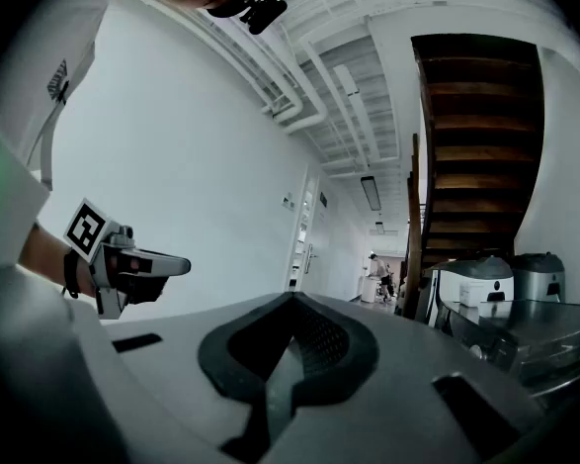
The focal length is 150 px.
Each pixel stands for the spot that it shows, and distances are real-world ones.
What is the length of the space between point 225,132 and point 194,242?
812 millimetres

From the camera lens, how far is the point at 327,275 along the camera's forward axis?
7.466 ft

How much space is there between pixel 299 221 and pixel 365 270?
4153 mm

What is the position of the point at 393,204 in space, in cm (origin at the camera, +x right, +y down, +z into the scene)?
(239.4, -61.0, 293.6)

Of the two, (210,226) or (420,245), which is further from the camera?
(420,245)

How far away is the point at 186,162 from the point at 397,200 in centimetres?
354.7

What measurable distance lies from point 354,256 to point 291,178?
9.358ft

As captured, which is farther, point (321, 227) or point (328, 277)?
point (328, 277)

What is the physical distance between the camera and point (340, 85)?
0.981 meters

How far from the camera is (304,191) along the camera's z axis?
169.1 centimetres

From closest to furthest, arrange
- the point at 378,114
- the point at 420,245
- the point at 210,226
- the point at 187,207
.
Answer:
the point at 187,207 → the point at 210,226 → the point at 378,114 → the point at 420,245

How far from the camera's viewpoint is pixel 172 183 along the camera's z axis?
2.304 ft

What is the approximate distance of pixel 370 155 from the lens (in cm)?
154.4

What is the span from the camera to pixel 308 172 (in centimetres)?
178.2

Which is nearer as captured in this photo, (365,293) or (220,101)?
(220,101)

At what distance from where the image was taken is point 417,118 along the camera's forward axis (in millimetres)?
870

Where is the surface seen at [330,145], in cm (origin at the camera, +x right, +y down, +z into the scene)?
(57.3, -122.1, 185.8)

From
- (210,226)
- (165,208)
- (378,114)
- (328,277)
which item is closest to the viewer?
(165,208)

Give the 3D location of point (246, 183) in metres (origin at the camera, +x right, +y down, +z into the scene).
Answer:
(-0.344, -0.377, 1.104)

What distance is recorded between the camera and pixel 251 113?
3.450ft

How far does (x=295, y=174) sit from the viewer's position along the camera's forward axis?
1580mm

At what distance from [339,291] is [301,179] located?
2.334 meters

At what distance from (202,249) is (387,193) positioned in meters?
3.204
